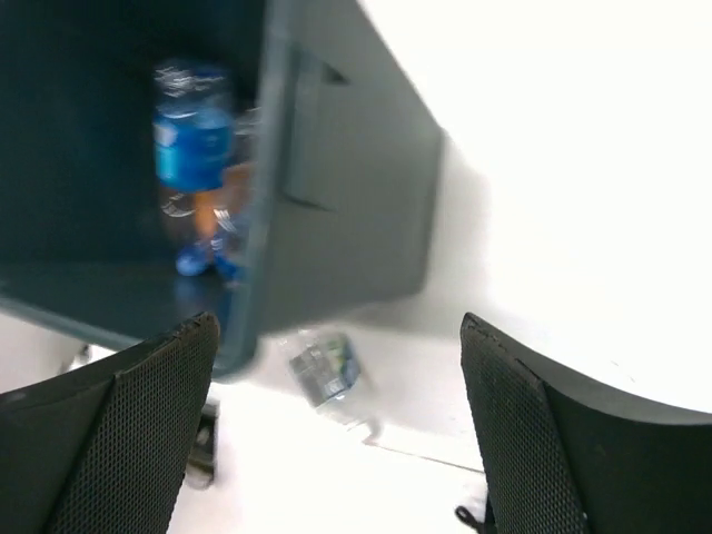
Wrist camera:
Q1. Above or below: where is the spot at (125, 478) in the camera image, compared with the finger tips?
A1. below

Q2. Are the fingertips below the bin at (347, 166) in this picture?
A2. yes

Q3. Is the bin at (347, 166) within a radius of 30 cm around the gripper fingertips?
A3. yes

